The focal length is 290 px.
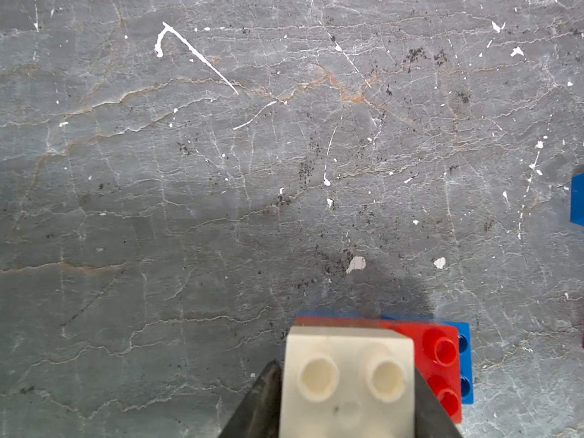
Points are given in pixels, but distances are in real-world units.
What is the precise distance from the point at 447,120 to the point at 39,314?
0.259 metres

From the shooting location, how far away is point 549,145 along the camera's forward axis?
0.581 feet

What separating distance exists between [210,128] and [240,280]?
3.53 inches

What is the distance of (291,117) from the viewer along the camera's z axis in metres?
0.189

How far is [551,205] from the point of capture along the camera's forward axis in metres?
0.168

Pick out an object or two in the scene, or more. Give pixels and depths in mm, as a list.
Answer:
- white brick (348, 418): 69 mm
- red brick (439, 365): 117 mm

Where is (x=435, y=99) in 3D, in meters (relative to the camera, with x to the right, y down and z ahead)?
(0.100, -0.078, 0.188)

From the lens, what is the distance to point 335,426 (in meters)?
0.069

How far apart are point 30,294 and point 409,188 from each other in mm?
215

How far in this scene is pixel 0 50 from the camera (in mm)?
206

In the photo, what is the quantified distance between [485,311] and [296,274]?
115 millimetres

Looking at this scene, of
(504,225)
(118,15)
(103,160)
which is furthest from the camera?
(118,15)

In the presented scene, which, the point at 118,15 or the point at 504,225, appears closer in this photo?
the point at 504,225

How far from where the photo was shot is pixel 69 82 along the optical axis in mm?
199

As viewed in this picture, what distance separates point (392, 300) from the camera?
0.160m

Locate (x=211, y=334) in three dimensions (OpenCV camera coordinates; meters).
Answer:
(-0.042, 0.058, 0.162)

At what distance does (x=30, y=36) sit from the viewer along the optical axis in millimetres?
207

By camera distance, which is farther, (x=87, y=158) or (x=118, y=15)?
(x=118, y=15)
